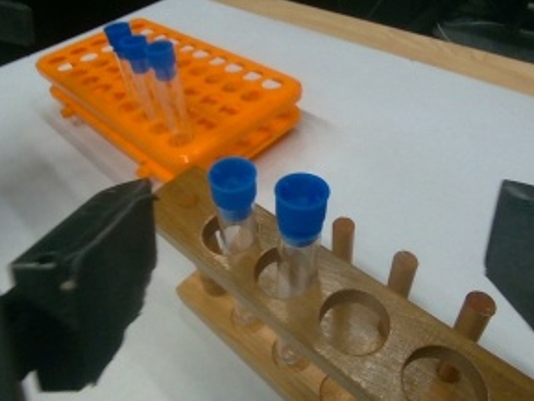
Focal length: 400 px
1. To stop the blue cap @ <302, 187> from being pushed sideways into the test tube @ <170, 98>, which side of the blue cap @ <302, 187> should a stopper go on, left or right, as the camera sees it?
left
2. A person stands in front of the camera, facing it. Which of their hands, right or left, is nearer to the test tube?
right
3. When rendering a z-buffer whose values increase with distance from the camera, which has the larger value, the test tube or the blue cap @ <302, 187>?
the test tube
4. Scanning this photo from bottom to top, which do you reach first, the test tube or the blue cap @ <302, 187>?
the blue cap
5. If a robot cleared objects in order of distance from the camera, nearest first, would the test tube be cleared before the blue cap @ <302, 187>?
no
